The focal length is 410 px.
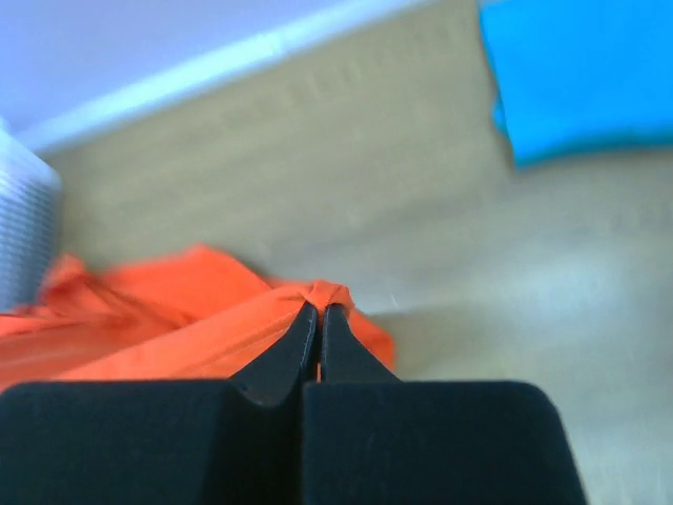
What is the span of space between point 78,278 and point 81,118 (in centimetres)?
26.1

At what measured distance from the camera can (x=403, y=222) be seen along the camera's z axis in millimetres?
419

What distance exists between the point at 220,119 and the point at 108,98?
7.28 inches

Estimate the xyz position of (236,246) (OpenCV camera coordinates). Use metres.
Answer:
(-0.119, -0.009, 0.477)

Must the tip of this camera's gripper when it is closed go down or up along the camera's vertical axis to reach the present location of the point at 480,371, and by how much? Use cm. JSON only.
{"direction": "down", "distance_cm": 8.6}

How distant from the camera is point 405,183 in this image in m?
0.43

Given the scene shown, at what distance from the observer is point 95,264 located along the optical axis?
21.32 inches

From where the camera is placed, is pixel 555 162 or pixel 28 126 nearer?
pixel 555 162

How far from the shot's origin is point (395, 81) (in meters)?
0.45

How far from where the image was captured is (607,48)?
1.184 feet

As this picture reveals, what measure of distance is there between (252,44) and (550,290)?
0.44m

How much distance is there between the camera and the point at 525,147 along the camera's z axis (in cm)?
36.3

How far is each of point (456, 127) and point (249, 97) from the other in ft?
0.84

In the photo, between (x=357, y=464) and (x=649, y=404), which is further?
(x=649, y=404)

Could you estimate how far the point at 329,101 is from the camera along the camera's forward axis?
1.551 feet

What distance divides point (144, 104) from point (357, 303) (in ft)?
1.36

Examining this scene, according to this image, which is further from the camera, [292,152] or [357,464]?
[292,152]

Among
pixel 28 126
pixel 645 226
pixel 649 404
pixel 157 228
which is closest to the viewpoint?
pixel 649 404

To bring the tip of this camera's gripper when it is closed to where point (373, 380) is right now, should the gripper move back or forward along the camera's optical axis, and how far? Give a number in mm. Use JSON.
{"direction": "back", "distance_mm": 71}

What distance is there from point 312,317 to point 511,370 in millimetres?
298

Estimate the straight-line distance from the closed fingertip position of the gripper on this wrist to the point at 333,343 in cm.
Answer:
4.9

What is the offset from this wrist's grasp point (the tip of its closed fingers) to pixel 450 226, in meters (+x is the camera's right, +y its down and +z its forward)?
(0.114, -0.047, 0.254)

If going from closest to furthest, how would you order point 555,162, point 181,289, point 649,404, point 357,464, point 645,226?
point 357,464, point 649,404, point 645,226, point 555,162, point 181,289

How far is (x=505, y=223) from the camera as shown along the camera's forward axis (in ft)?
1.27

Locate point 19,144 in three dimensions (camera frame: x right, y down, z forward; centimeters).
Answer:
(-40.8, -14.0, 52.0)

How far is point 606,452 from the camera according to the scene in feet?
1.08

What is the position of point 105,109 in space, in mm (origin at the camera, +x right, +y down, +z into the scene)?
(-334, -207, 583)
